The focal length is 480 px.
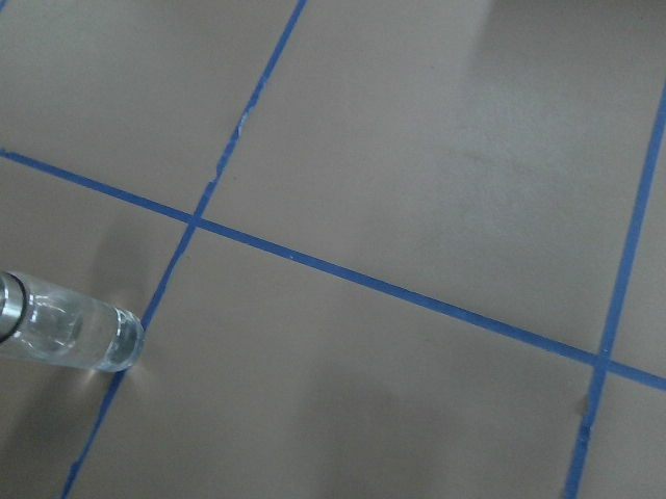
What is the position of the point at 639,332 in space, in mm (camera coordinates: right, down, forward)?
(261, 72, 410)

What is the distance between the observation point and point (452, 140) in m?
0.49

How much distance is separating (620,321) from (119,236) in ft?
1.60

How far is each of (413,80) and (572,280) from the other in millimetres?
258

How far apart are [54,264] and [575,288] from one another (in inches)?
20.38

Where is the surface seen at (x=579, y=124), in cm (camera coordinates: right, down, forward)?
(24.1, -12.2, 47.3)

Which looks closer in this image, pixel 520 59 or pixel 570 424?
pixel 570 424

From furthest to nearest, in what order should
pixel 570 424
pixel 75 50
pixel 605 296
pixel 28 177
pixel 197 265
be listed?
1. pixel 75 50
2. pixel 28 177
3. pixel 197 265
4. pixel 605 296
5. pixel 570 424

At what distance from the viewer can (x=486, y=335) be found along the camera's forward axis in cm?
42.7

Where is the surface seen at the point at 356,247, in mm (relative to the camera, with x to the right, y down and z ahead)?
(21, 0, 467)

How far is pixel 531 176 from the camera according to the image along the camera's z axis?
464mm

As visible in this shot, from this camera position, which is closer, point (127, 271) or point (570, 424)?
point (570, 424)

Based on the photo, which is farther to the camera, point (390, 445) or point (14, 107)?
point (14, 107)

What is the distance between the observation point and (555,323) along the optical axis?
42.2 cm

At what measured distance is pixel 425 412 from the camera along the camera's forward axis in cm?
41.5

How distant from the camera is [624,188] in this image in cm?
44.8

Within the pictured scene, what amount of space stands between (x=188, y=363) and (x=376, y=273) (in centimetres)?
19.7

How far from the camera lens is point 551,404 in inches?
15.86

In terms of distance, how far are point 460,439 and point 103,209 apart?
1.395ft

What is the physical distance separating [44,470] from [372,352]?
324 mm

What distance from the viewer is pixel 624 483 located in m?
0.38

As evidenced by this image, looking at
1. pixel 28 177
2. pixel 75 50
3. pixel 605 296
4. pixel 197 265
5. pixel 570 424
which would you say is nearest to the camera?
pixel 570 424

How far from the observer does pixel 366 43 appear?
1.756ft
